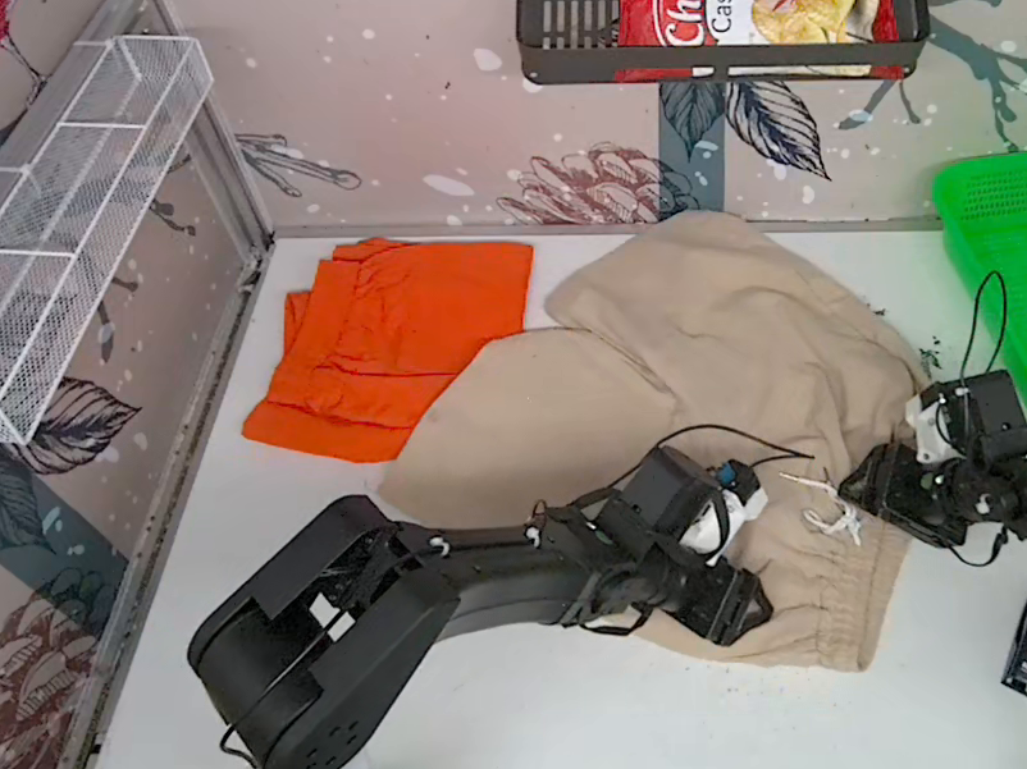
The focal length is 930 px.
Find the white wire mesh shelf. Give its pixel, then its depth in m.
(133, 106), 0.920 m
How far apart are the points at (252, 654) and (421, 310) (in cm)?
68.2
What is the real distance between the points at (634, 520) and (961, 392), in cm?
29.8
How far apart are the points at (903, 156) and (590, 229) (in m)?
0.42
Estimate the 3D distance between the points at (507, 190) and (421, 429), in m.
0.38
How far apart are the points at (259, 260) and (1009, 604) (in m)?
1.02
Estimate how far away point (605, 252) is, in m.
1.20
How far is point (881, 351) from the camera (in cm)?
106.7
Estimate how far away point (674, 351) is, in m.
1.09
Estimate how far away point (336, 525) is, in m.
0.51
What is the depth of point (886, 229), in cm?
126.6
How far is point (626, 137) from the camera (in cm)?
117.8
